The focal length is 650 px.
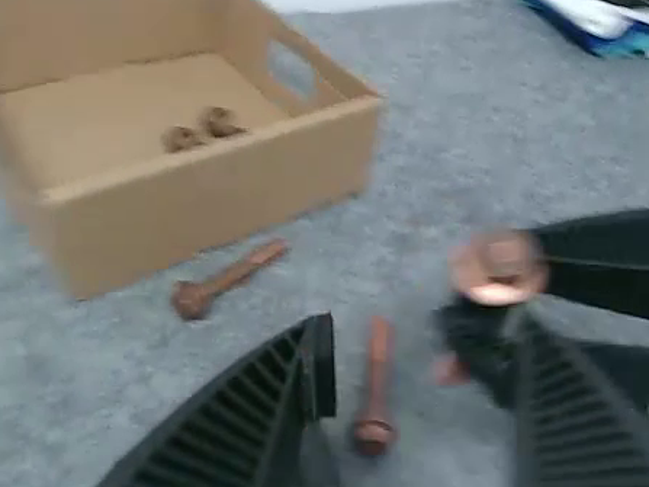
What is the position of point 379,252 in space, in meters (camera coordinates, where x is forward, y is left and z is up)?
(0.382, -0.032, -0.005)

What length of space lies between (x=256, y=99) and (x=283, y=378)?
0.38 meters

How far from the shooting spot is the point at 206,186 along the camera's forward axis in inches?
12.75

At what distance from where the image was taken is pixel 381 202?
0.41m

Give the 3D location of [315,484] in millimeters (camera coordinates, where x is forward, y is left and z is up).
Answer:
(269, 3, -97)

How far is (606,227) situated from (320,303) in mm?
196

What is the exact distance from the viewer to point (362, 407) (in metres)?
0.31

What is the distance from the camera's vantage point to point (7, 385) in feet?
0.96

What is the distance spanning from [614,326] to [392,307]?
0.13 meters

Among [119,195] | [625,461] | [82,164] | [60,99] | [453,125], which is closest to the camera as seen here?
[625,461]

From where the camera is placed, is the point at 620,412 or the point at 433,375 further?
the point at 433,375

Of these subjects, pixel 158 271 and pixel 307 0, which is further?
pixel 307 0

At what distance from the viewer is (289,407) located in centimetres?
10.9

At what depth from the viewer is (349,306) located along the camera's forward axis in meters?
0.35

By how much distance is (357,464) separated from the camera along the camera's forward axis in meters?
0.29

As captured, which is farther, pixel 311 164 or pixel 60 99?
pixel 60 99

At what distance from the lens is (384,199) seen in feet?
1.36

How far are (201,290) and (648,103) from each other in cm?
44.4

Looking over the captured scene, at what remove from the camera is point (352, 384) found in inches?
12.47

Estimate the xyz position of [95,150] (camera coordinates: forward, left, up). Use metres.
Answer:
(0.404, 0.137, 0.056)

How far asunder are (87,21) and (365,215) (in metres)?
0.22

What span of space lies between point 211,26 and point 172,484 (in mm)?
447

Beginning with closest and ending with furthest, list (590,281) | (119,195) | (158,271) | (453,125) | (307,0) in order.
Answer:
(590,281) < (119,195) < (158,271) < (453,125) < (307,0)
